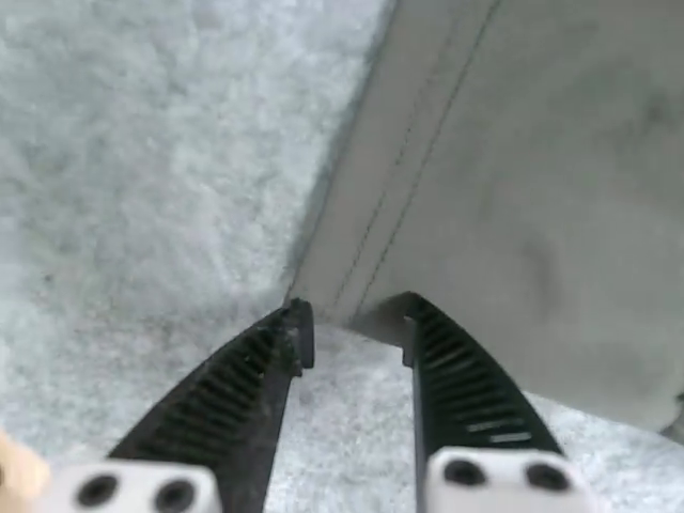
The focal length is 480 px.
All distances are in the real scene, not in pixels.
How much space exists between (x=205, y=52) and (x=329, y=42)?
1.02 inches

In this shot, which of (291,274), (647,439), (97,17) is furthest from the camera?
(647,439)

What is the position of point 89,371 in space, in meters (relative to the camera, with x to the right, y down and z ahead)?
(-0.072, 0.035, 0.142)

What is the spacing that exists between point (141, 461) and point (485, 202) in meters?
0.090

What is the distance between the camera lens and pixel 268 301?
131 millimetres

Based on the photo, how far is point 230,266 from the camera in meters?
0.125

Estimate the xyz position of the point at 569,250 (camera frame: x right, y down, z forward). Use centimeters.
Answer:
(5.8, 0.0, 12.2)

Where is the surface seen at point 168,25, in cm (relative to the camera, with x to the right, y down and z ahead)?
(-3.4, -4.6, 9.9)

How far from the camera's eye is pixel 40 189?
0.116 metres

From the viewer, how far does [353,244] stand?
122 mm

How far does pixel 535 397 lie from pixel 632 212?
0.196ft

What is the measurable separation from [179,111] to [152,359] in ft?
0.237

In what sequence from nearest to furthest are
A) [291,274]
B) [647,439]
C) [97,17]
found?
[97,17] < [291,274] < [647,439]

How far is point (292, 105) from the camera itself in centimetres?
10.6

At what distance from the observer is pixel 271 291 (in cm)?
12.9

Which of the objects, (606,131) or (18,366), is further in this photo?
(18,366)

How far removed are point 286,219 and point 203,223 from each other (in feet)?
0.068

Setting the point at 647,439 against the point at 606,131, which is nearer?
the point at 606,131

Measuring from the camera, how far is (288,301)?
129mm

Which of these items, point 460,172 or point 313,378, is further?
point 313,378

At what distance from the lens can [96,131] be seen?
109 mm

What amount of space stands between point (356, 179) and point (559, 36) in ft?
0.168

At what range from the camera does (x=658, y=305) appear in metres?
0.128
